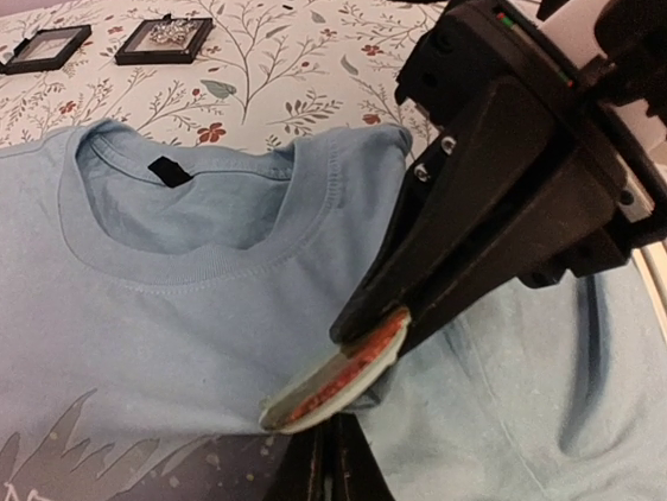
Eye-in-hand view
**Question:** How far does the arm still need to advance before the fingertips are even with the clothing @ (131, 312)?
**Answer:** Around 6.5 cm

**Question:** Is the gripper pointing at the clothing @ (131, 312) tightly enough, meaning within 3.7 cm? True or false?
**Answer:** False

